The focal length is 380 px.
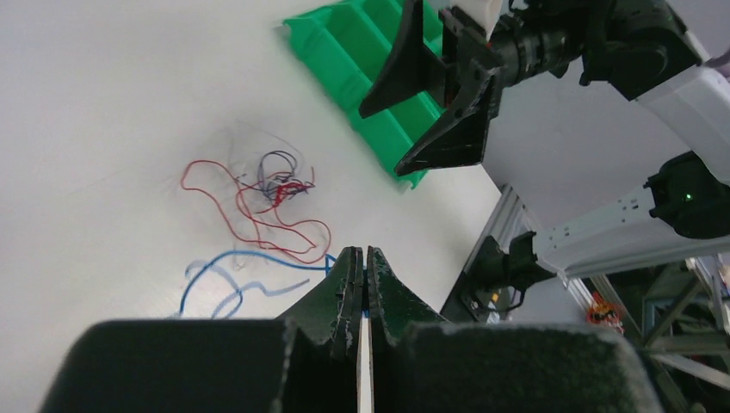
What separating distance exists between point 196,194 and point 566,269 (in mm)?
569

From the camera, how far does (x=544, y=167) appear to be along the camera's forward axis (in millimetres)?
886

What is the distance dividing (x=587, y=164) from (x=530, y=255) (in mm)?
345

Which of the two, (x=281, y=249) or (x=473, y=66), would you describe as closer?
(x=473, y=66)

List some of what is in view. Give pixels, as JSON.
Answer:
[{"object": "thin blue cable", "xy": [242, 252]}]

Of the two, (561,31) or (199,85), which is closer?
(561,31)

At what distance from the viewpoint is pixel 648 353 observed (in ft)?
8.062

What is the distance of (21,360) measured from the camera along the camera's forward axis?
0.307 metres

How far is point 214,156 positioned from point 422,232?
1.215ft

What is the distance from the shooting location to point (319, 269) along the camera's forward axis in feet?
1.689

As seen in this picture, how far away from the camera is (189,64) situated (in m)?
0.493

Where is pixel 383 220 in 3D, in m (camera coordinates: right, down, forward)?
(0.021, 0.017, 0.623)

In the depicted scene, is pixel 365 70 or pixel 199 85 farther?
pixel 365 70

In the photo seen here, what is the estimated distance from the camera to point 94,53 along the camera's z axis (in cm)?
42.2

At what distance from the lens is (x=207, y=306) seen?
0.409 m

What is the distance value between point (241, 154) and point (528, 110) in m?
0.641

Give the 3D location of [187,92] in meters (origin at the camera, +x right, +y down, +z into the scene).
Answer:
(-0.236, -0.152, 0.477)

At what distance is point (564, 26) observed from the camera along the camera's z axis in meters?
0.317
